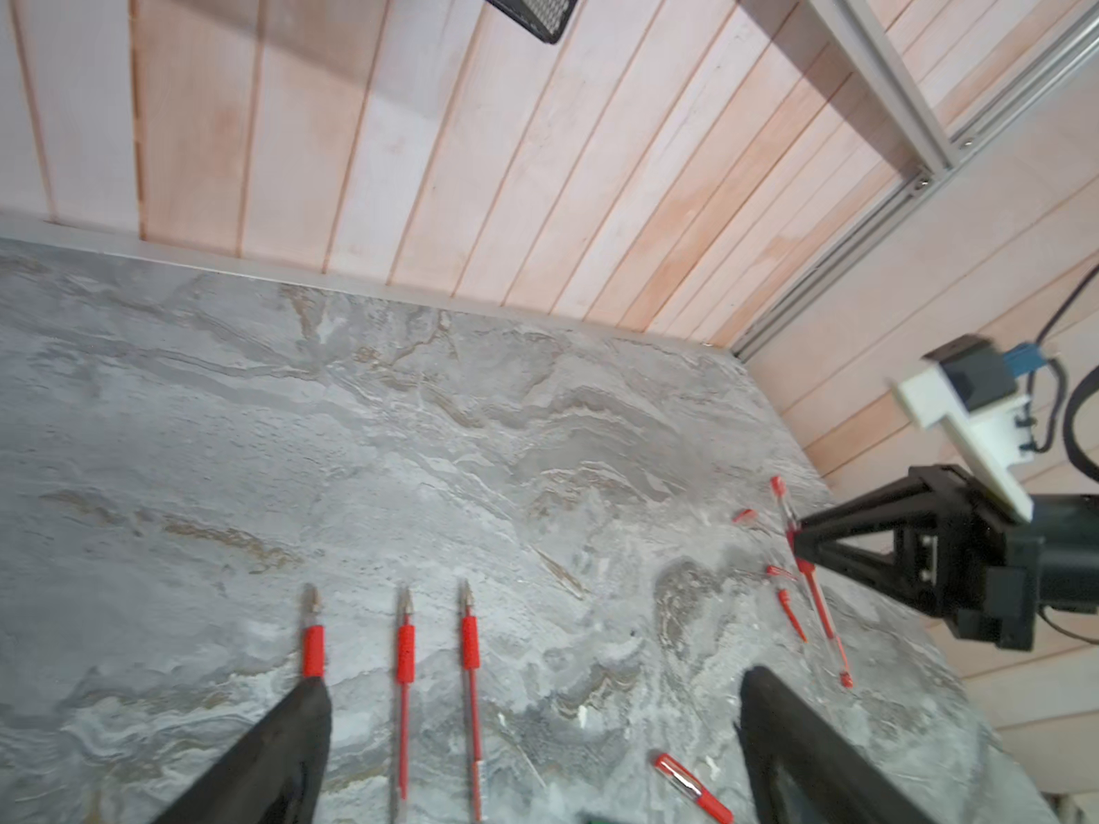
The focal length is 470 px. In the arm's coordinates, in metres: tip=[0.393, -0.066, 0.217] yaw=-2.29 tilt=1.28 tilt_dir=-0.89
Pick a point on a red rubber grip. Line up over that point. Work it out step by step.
Red rubber grip: pixel (466, 621)
Spot straight below the gripper: (336, 815)
Error right in the picture ~ 0.054 m
Error up in the picture ~ 0.095 m
Picture right, in the arm's axes = (cos(yaw), sin(yaw)) = (cos(-2.29), sin(-2.29)) = (-0.659, -0.752)
Picture up, in the arm's axes = (-sin(yaw), cos(yaw)) = (0.752, -0.659)
Move = error right * picture right + error up * picture up = 0.054 * (-0.659, -0.752) + 0.095 * (0.752, -0.659) = (0.036, -0.103) m
Goal = tip + move = (0.393, -0.066) + (0.036, -0.103) = (0.429, -0.169) m
Distance to move = sqrt(0.036**2 + (-0.103)**2) = 0.109 m
Lined up to begin with (within 0.02 m)? 0.109 >= 0.02, so no
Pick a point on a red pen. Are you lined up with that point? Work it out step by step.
Red pen: pixel (665, 764)
Spot straight below the gripper: (336, 815)
Error right in the picture ~ 0.210 m
Error up in the picture ~ 0.035 m
Picture right, in the arm's axes = (cos(yaw), sin(yaw)) = (cos(-2.29), sin(-2.29)) = (-0.659, -0.752)
Picture up, in the arm's axes = (-sin(yaw), cos(yaw)) = (0.752, -0.659)
Move = error right * picture right + error up * picture up = 0.210 * (-0.659, -0.752) + 0.035 * (0.752, -0.659) = (-0.112, -0.181) m
Goal = tip + move = (0.393, -0.066) + (-0.112, -0.181) = (0.281, -0.247) m
Distance to move = sqrt((-0.112)**2 + (-0.181)**2) = 0.213 m
Lined up (within 0.02 m)? 0.213 >= 0.02, so no
